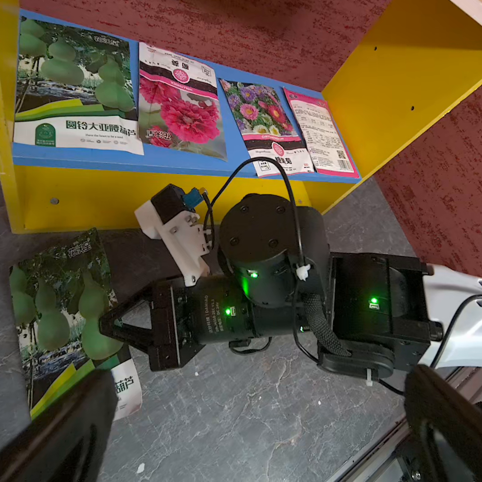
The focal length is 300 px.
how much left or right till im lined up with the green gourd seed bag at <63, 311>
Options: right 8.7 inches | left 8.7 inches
left 8.7 inches
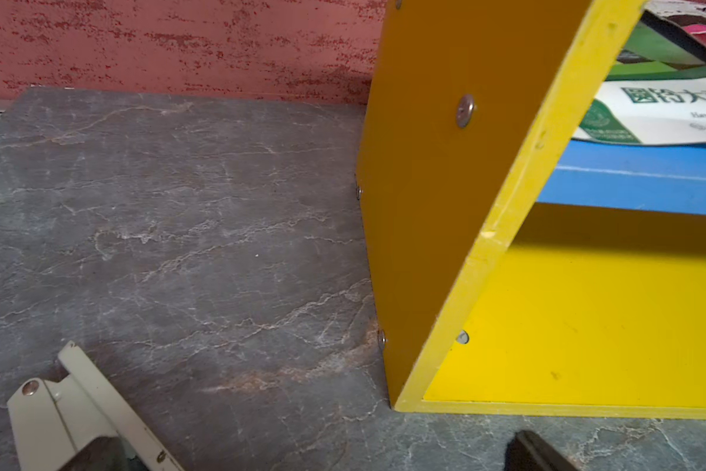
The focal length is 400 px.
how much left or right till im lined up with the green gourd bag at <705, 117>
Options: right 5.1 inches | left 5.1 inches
right 5.1 inches
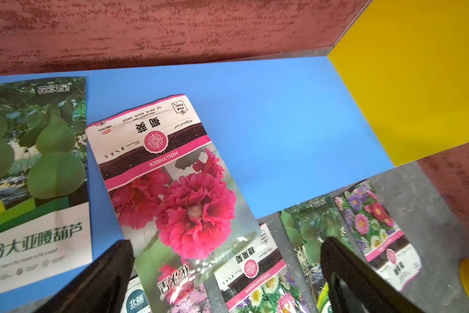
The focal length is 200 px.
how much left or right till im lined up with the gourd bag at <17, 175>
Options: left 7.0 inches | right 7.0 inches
left 7.0 inches
